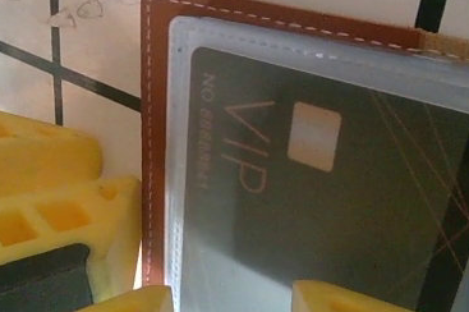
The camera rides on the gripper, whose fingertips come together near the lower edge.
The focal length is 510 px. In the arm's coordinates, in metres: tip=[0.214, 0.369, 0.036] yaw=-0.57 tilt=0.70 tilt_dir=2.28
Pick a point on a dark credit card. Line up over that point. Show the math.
Dark credit card: at (349, 182)
Where the gripper would land: (267, 280)
Error right in the image ≈ 0.017 m
Error up in the image ≈ 0.025 m
Image right, in the arm's axes = (cos(yaw), sin(yaw)) = (cos(-0.57), sin(-0.57)) = (0.842, -0.540)
Image up, in the arm's axes = (-sin(yaw), cos(yaw)) = (0.540, 0.842)
Move = error right × image right + error up × image up = 0.017 × (0.842, -0.540) + 0.025 × (0.540, 0.842) = (0.028, 0.012) m
New position = tip + move = (0.214, 0.369) + (0.028, 0.012) = (0.242, 0.381) m
Length of the move = √(0.028² + 0.012²) = 0.030 m
Lined up to begin with (within 0.02 m)? 0.030 ≥ 0.02, so no
